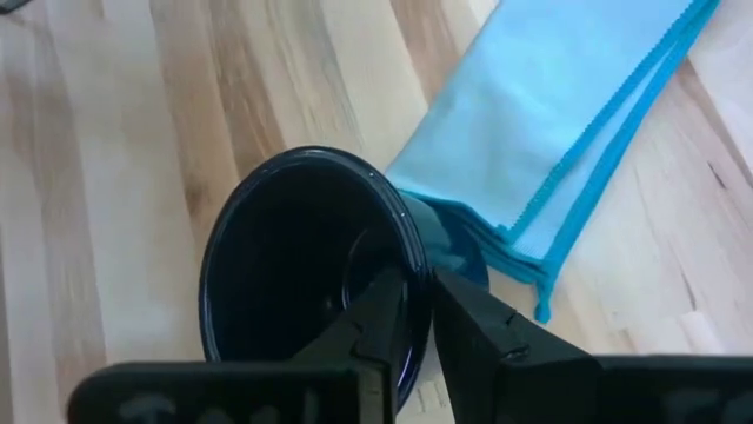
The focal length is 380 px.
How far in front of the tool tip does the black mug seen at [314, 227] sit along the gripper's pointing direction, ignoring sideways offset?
0.056 m
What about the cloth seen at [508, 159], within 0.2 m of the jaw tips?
yep
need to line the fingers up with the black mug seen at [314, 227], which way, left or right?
left
